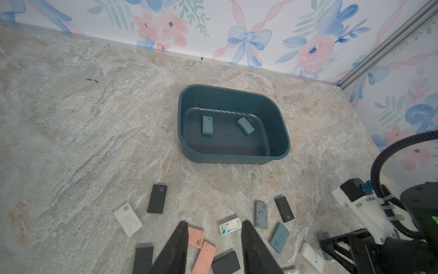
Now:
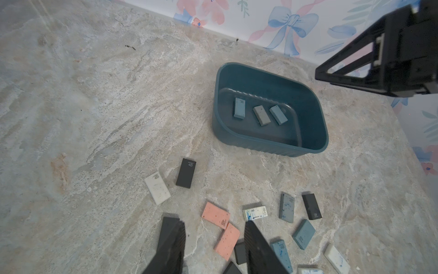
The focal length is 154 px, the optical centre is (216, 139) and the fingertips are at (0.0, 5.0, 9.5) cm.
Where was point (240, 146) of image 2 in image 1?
[210, 162]
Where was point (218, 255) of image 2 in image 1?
out of view
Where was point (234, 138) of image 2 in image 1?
[201, 157]
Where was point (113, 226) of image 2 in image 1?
[83, 268]
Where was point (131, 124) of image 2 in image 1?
[98, 158]
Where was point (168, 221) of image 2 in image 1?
[142, 251]
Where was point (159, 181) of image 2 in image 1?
[130, 212]
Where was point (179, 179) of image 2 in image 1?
[150, 206]
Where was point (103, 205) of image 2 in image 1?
[70, 248]
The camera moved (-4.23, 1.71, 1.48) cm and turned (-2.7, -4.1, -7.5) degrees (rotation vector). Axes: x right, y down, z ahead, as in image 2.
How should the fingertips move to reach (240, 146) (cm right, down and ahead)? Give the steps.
In image 1: (210, 162)
Lens distortion: small
Corrected for the turn = (210, 162) rotated by (2.7, 4.1, 7.5) degrees = (219, 154)
Parallax in x = 219 - 240 = -21 px
Pixels from centre = 219 - 216 = 3 px
Depth = (focal length * move right - pixels from centre * move ahead) / parallax = (154 * (-4.23) - 3 * 1.48) / (-21) = (-651.42 - 4.44) / (-21) = -655.86 / (-21) = 31.2 cm
Right of the camera = (x - centre x) * depth / focal length = (240 - 216) * 31.2 / 154 = 4.9 cm
Down from the camera = (y - centre y) * depth / focal length = (146 - 139) * 31.2 / 154 = 1.4 cm
From the fingertips = (right, down, depth) - fingertips = (4.9, 1.4, 31.2) - (0.0, 5.0, 9.5) = (4.9, -3.6, 21.7) cm
Would closing now pinch that exact spot? no
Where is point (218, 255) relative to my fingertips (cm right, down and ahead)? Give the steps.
In image 1: out of view, so can't triangulate
Estimated depth ≈ 23.9 cm
Right of the camera ≈ 0.3 cm
Down from the camera ≈ 16.9 cm
From the fingertips = (right, down, depth) - fingertips = (0.3, 16.9, 23.9) - (0.0, 5.0, 9.5) = (0.3, 11.9, 14.4) cm
Would closing now pinch that exact spot? no
